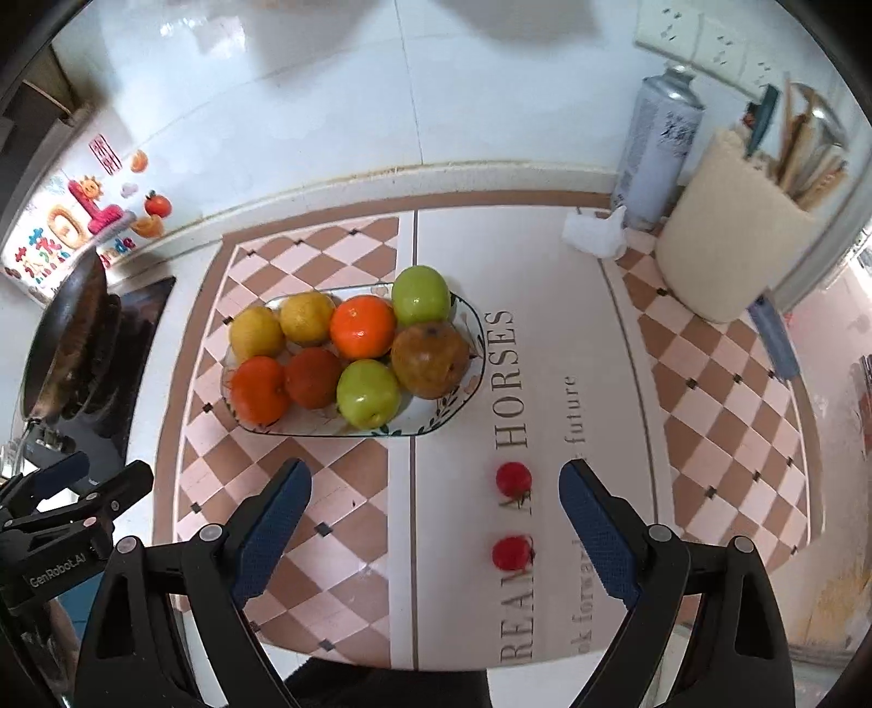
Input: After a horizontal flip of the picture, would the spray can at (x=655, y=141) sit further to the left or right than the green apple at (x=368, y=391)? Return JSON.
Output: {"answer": "left"}
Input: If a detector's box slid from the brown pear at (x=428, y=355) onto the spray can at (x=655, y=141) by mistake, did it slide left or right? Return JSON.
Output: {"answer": "right"}
